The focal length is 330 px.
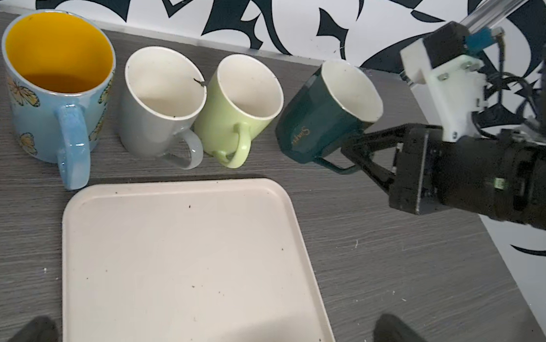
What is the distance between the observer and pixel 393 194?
0.976ft

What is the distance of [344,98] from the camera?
39.8cm

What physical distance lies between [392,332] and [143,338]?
0.853 feet

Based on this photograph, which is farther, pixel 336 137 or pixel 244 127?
pixel 336 137

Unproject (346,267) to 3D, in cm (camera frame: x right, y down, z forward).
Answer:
(9.0, 11.6, 46.5)

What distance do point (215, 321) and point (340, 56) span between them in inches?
22.02

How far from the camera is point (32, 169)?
0.28 metres

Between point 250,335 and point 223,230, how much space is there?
0.340 feet

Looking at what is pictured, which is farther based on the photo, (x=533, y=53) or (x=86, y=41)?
(x=533, y=53)

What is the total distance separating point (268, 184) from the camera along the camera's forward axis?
0.44 m

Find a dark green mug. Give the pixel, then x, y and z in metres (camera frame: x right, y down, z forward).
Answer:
(325, 116), at (0.052, -0.056, 0.366)

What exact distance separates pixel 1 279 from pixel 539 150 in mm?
413

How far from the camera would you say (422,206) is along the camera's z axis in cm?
29.2

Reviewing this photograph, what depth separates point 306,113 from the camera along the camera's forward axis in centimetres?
37.7

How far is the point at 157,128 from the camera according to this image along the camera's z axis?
289 millimetres

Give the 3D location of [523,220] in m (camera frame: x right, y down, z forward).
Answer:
(0.171, 0.031, 0.273)

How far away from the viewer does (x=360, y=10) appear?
62.4 centimetres

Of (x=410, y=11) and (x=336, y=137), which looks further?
(x=410, y=11)
